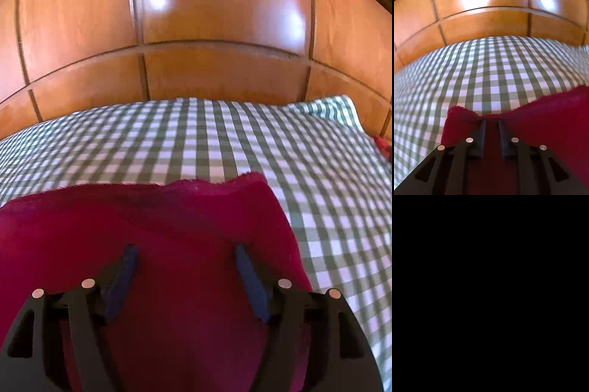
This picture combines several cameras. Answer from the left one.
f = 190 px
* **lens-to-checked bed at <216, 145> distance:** 249mm
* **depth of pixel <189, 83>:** 362mm
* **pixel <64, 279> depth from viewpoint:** 105mm
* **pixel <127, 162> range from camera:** 224mm
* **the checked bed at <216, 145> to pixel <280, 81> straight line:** 271mm
